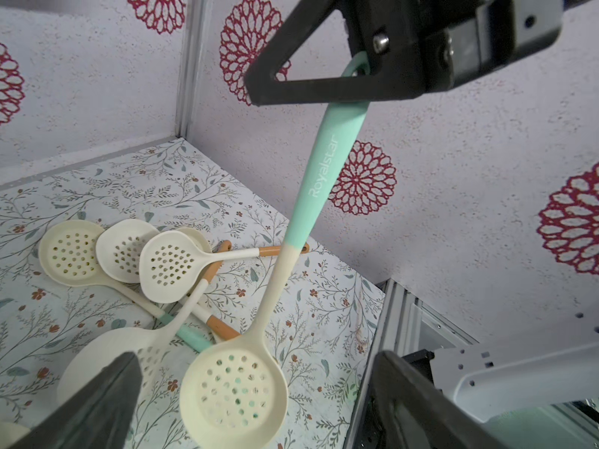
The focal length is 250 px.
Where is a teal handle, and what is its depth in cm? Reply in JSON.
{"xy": [345, 116], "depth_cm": 12.1}
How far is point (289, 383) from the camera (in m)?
0.408
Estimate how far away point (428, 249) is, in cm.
57.6
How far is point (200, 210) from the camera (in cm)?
59.6
